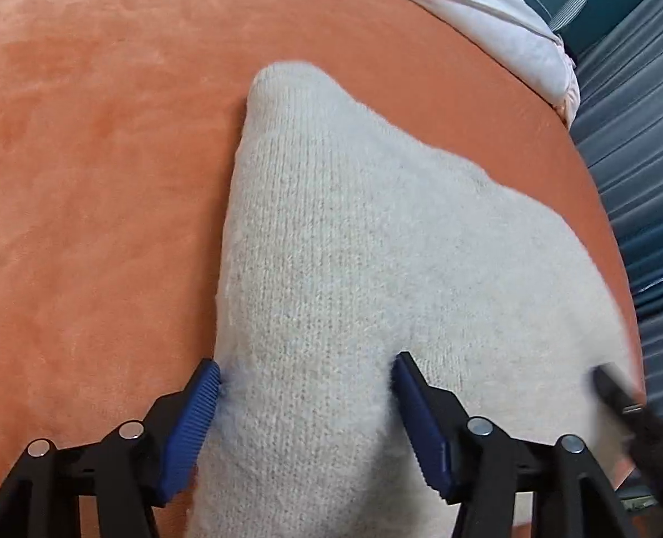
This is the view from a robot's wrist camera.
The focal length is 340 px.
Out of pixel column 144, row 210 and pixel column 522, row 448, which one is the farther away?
pixel column 144, row 210
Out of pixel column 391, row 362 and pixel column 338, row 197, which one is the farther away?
pixel column 338, row 197
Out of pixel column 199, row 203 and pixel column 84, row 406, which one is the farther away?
pixel column 199, row 203
